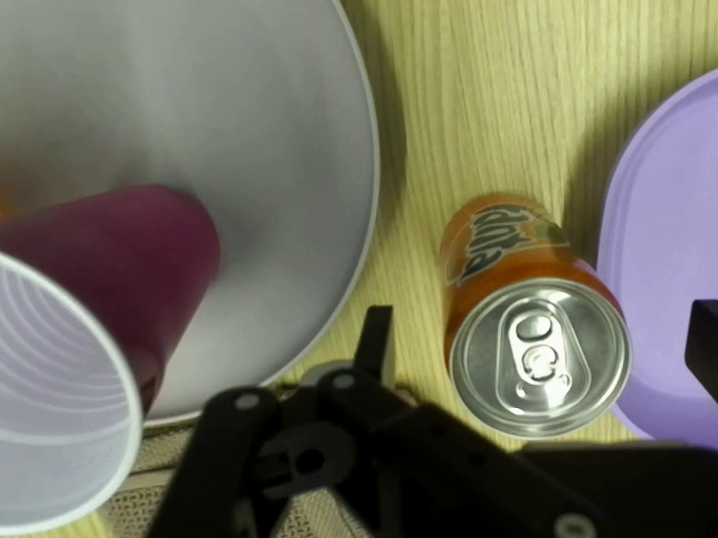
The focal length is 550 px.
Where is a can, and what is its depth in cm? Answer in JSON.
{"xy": [535, 335], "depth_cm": 15.8}
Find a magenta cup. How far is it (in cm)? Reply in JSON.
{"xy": [86, 273], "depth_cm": 14.1}
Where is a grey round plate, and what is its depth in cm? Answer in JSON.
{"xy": [199, 96], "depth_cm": 22.8}
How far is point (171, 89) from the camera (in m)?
0.227
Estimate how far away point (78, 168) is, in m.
0.237
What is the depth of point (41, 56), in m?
0.222
